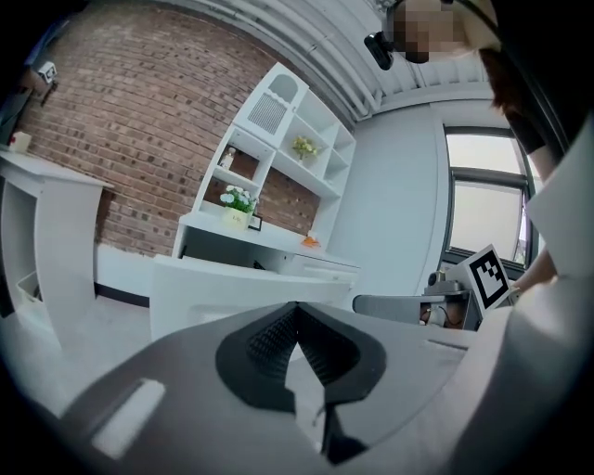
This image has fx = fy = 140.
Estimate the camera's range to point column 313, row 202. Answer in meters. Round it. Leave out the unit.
1.45

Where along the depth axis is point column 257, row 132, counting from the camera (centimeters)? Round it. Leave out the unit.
66

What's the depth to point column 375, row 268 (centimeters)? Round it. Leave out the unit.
113

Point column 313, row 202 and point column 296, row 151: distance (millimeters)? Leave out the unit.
560

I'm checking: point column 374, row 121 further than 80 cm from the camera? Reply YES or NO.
YES

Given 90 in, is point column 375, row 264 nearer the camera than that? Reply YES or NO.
YES

